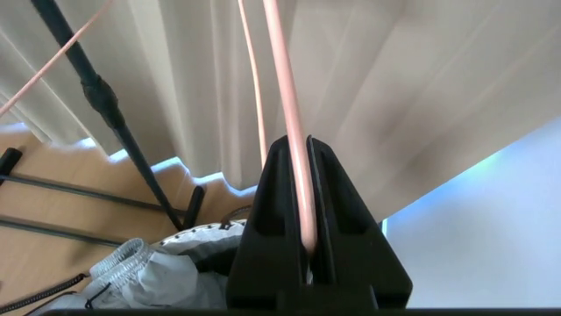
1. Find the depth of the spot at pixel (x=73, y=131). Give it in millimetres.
around 1041 mm
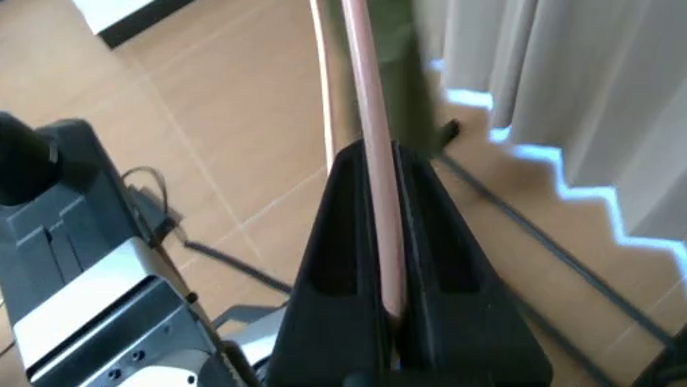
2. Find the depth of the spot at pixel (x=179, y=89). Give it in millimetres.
around 1606 mm
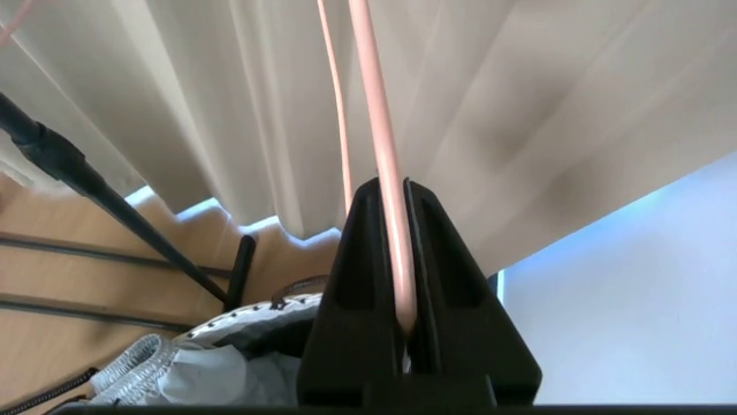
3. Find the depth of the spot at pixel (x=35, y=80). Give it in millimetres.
around 636 mm
